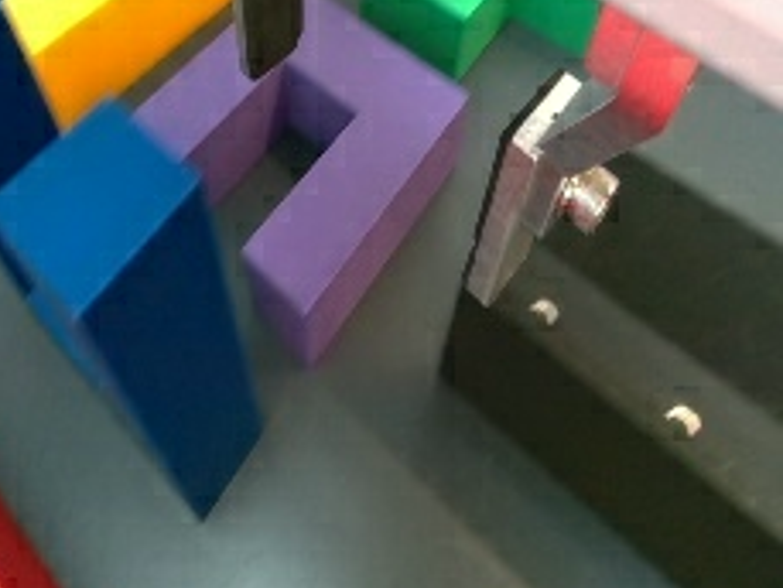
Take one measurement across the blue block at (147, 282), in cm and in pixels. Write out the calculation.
Actual size ≈ 9.4 cm
Edge pixels: (44, 155), (259, 421)
Size in the image = sqrt((259 - 44)^2 + (421 - 155)^2) = 342 px
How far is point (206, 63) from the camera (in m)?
0.225
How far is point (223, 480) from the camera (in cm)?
17.4
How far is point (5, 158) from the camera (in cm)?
14.6
